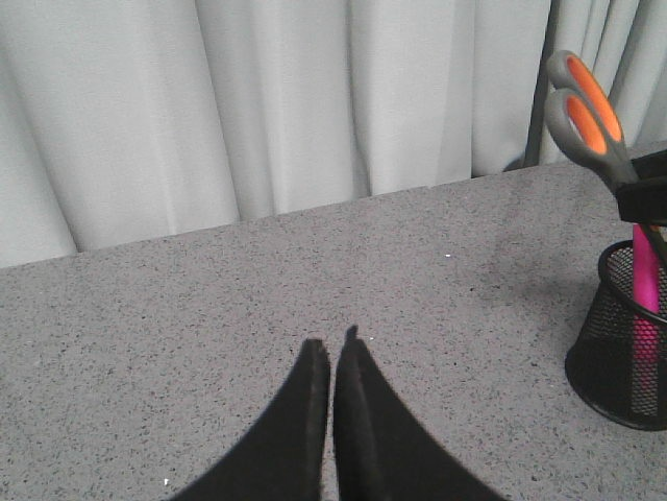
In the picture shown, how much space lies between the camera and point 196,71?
0.438 m

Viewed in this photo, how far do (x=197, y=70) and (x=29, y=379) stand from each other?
0.272 meters

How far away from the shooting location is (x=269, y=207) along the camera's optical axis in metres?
0.560

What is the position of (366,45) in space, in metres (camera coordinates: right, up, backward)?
(0.031, 0.179, -0.503)

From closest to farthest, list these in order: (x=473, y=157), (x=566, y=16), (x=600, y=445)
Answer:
1. (x=600, y=445)
2. (x=566, y=16)
3. (x=473, y=157)

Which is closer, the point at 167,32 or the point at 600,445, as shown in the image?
the point at 600,445

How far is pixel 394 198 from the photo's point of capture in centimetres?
57.5

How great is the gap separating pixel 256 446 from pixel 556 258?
1.552ft

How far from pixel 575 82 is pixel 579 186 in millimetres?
336

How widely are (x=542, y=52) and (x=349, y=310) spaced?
39.1cm

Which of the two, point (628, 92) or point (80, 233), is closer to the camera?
point (80, 233)

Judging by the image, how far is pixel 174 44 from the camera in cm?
41.2

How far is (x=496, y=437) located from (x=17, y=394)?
1.082ft

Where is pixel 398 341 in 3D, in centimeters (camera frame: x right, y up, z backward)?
(5.1, -8.8, -40.4)

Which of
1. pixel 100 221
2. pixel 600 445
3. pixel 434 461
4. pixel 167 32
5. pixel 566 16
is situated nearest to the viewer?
pixel 434 461

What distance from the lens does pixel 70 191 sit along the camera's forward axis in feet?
1.619

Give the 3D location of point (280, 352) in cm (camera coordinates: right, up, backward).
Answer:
(-4.1, -9.4, -39.5)

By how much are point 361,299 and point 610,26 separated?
17.56 inches

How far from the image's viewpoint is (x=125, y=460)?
324mm

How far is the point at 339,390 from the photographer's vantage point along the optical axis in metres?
0.095

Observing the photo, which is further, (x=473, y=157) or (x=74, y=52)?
(x=473, y=157)

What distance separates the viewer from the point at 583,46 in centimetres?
58.2

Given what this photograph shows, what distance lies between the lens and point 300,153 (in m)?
0.519
